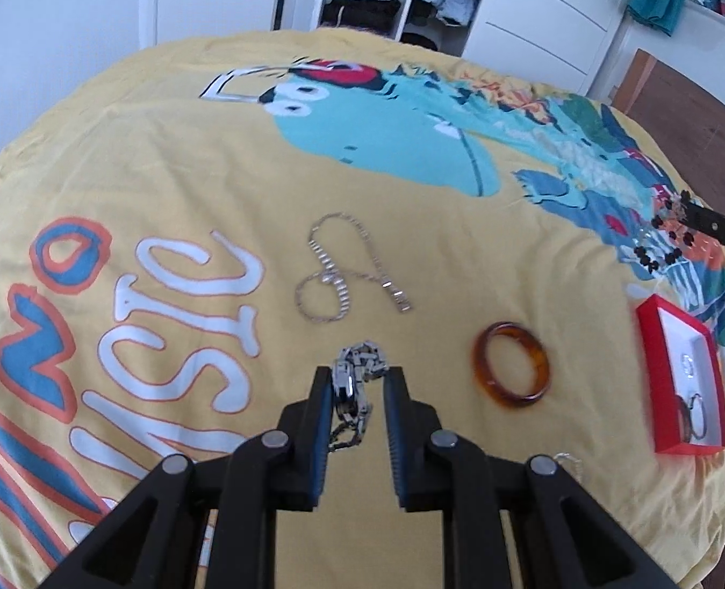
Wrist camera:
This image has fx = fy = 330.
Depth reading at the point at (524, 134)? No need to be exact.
Approx. 58 cm.
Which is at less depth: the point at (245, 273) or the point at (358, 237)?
The point at (245, 273).
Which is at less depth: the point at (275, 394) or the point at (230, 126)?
The point at (275, 394).
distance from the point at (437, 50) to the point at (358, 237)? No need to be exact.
Approx. 184 cm.
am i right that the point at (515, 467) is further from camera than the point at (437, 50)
No.
